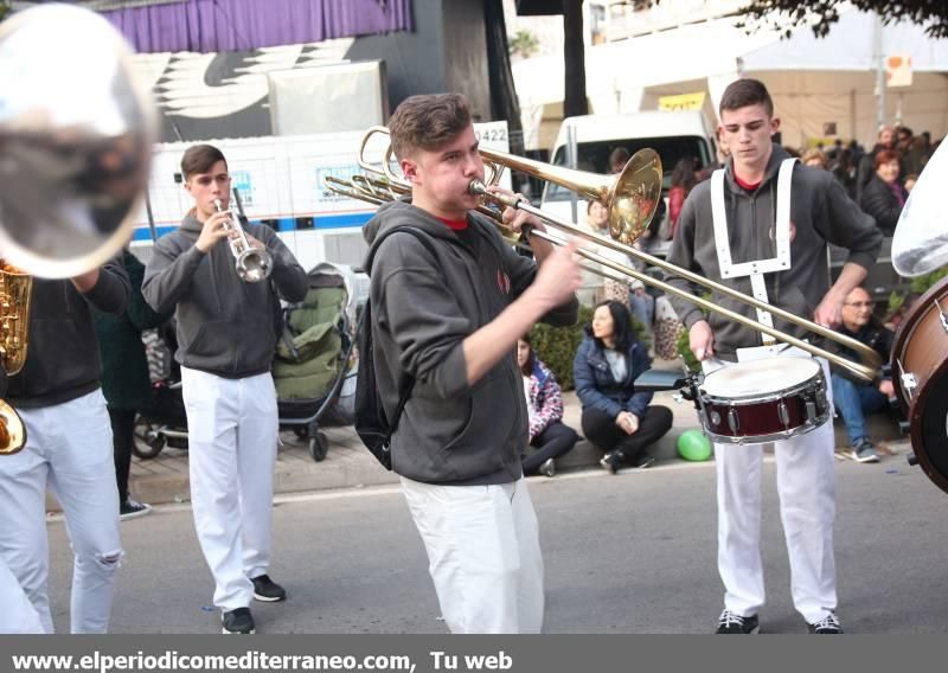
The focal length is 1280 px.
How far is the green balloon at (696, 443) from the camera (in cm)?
772.7
